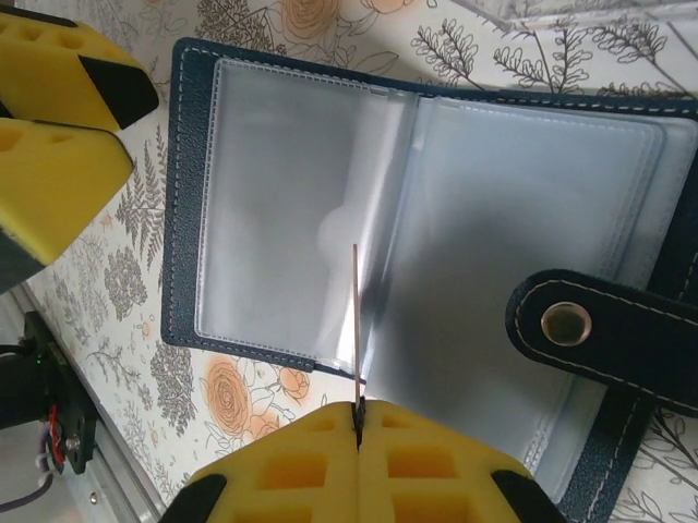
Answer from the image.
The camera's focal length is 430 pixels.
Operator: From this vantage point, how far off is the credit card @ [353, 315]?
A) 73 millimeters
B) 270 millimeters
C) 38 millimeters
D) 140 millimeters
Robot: D
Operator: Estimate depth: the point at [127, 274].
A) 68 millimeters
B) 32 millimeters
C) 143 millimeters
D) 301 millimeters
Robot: D
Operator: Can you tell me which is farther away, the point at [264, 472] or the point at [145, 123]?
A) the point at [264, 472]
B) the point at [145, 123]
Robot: B
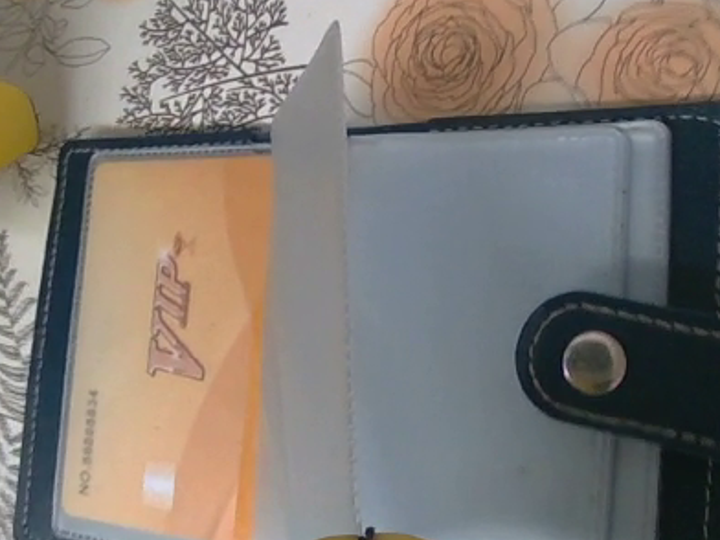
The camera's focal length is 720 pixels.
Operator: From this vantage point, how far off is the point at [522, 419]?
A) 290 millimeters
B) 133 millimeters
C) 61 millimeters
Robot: B
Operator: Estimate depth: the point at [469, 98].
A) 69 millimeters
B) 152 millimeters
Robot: B
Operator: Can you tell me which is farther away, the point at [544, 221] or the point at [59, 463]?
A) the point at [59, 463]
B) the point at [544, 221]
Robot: A
